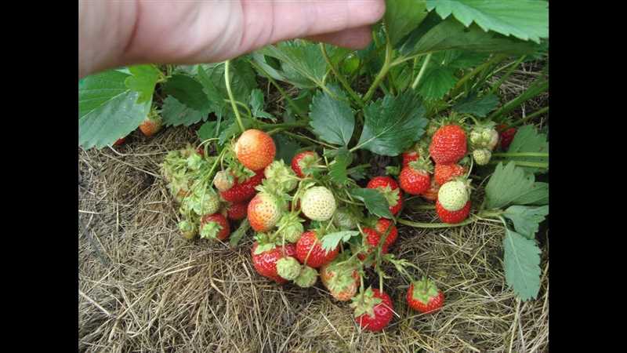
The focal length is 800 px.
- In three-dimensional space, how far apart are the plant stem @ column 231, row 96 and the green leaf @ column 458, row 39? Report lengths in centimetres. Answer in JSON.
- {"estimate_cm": 19.1}
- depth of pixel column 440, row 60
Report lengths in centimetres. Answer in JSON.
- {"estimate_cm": 58.4}
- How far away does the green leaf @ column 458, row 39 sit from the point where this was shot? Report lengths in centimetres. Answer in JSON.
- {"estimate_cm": 49.2}
